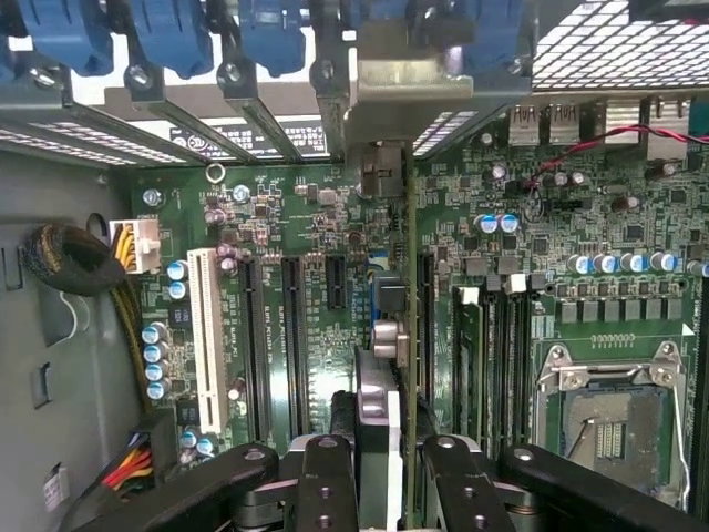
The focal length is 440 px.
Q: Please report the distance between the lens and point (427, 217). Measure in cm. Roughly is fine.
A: 21
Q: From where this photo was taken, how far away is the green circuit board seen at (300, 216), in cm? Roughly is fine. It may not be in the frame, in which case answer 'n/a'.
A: 20
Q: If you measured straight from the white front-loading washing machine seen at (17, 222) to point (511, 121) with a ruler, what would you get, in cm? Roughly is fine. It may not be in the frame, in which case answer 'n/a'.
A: n/a
